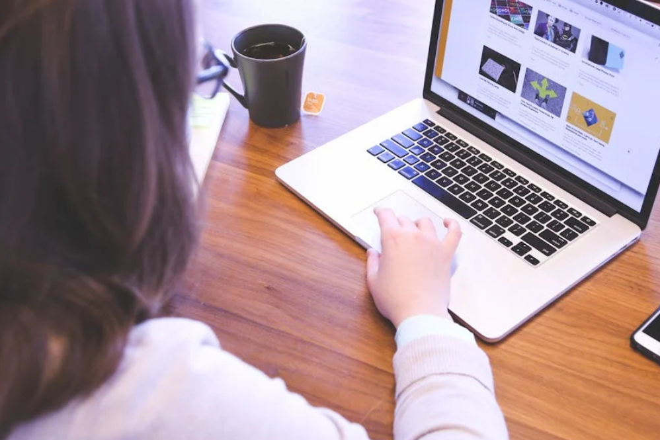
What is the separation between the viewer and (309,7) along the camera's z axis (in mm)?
1325

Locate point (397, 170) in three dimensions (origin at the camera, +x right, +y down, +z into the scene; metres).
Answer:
(0.09, -0.07, 0.99)

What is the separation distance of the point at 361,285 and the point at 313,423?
28 centimetres

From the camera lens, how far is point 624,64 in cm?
81

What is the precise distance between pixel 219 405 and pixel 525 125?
23.6 inches

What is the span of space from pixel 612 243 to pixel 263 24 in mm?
561

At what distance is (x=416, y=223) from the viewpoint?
0.88 m

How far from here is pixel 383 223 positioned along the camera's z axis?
880 mm

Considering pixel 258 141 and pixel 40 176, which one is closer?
pixel 40 176

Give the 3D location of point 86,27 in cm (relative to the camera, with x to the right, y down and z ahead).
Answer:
(-16, -13, 48)

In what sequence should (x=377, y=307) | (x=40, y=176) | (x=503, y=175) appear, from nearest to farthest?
(x=40, y=176), (x=377, y=307), (x=503, y=175)

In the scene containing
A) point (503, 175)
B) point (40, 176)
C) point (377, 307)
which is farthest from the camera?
point (503, 175)

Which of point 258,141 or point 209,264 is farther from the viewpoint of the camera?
point 258,141

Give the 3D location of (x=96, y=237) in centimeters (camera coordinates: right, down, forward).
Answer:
(-18, 1, 55)

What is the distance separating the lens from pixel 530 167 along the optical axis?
3.20 feet

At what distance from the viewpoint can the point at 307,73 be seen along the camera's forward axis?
1173 millimetres

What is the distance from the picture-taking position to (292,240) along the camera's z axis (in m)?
0.91

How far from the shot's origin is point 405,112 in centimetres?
108

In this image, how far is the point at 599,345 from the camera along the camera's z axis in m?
0.78

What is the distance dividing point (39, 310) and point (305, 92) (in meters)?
0.69

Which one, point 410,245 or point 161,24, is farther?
point 410,245

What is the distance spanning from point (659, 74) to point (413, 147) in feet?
1.11

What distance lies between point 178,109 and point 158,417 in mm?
232
